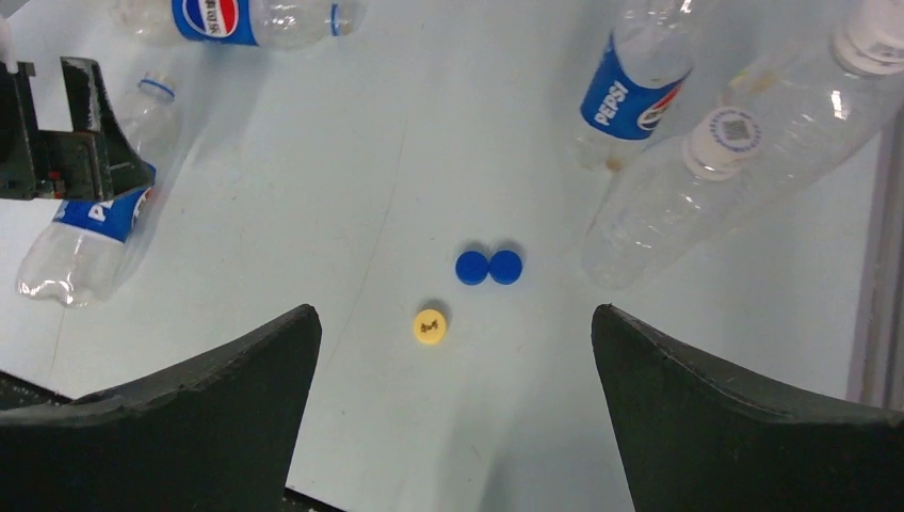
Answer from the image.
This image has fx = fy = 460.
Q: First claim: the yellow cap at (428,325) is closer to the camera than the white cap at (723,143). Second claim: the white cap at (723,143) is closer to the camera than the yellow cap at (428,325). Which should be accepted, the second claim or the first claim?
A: The second claim
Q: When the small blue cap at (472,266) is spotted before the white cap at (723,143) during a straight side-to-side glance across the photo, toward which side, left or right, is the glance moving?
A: Right
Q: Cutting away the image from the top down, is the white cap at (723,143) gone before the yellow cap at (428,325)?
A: Yes
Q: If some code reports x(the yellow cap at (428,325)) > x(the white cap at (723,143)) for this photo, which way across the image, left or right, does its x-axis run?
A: Left
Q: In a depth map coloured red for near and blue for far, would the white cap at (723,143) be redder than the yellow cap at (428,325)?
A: Yes
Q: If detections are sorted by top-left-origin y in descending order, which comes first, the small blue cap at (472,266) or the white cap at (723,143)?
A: The small blue cap
